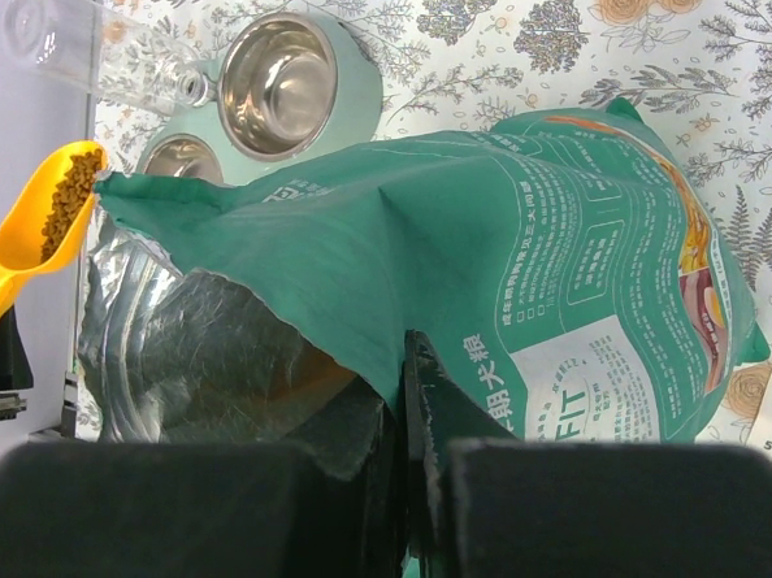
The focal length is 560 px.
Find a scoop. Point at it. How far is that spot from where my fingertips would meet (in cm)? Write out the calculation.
Where the fingertips would meet: pixel (403, 342), depth ≈ 14.9 cm
Scoop: pixel (17, 263), depth ≈ 44.0 cm
Ahead = object depth - fingertip depth = 44.0 - 14.9 = 29.1 cm
Right of the fingertips ≈ -30.7 cm
Down from the fingertips ≈ -2.6 cm
Straight-line distance = √(ahead² + right² + down²) = √(29.1² + (-30.7)² + (-2.6)²) = 42.4 cm
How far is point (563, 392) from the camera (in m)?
0.184
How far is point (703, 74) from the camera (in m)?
0.417
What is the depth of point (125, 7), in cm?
66.1
